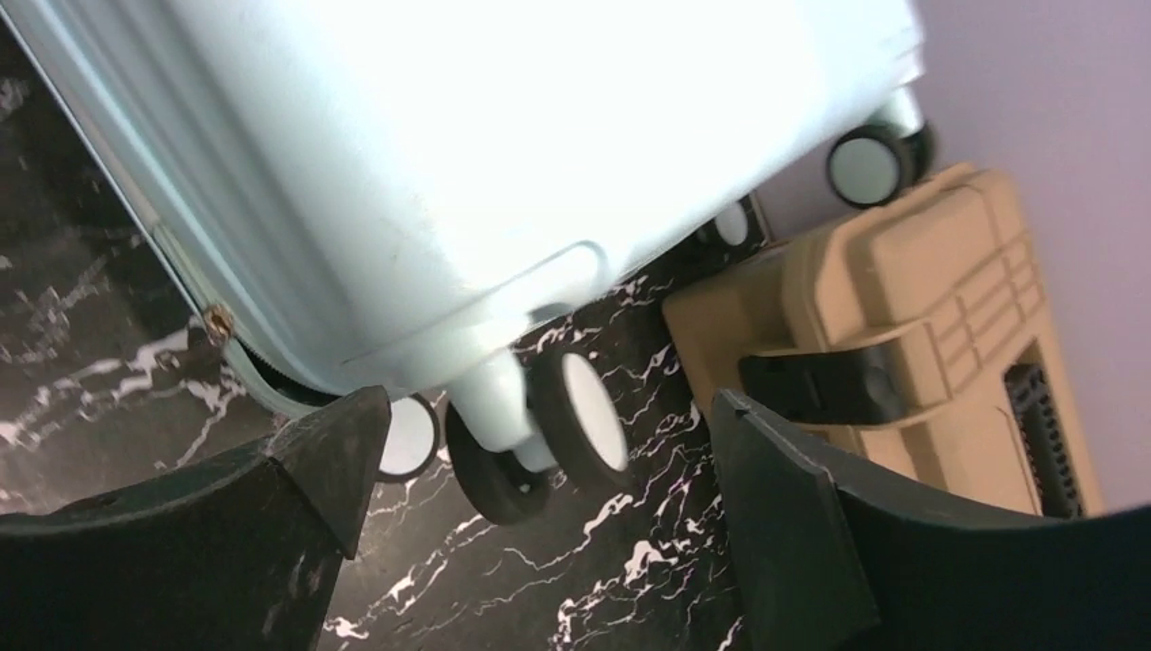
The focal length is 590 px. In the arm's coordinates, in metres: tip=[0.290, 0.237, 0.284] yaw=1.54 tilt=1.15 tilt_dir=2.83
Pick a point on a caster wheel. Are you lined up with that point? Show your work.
Caster wheel: pixel (413, 433)
Where the gripper would land if it went straight down: (481, 410)
Gap right in the picture ≈ 0.041 m (measured in the arm's xy plane; from this camera angle, the point appears left of the landing spot)
Gap up in the picture ≈ -0.002 m
Picture right, in the arm's axes = (cos(yaw), sin(yaw)) = (cos(1.54), sin(1.54)) = (0.031, 1.000)
Picture up, in the arm's axes = (-sin(yaw), cos(yaw)) = (-1.000, 0.031)
Move = gap right × picture right + gap up × picture up = 0.041 × (0.031, 1.000) + (-0.002) × (-1.000, 0.031) = (0.003, 0.041) m
New position = tip + move = (0.290, 0.237) + (0.003, 0.041) = (0.293, 0.278) m
Length of the move = √(0.003² + 0.041²) = 0.041 m
Lined up (within 0.02 m)? 0.041 ≥ 0.02, so no
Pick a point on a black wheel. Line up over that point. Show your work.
Black wheel: pixel (869, 159)
Where the gripper would land if it went straight down: (481, 410)
Gap right in the picture ≈ 0.281 m
Gap up in the picture ≈ 0.174 m
Picture right, in the arm's axes = (cos(yaw), sin(yaw)) = (cos(1.54), sin(1.54)) = (0.031, 1.000)
Picture up, in the arm's axes = (-sin(yaw), cos(yaw)) = (-1.000, 0.031)
Move = gap right × picture right + gap up × picture up = 0.281 × (0.031, 1.000) + 0.174 × (-1.000, 0.031) = (-0.165, 0.286) m
New position = tip + move = (0.290, 0.237) + (-0.165, 0.286) = (0.125, 0.523) m
Length of the move = √((-0.165)² + 0.286²) = 0.330 m
Lined up to begin with (within 0.02 m)? 0.330 ≥ 0.02, so no
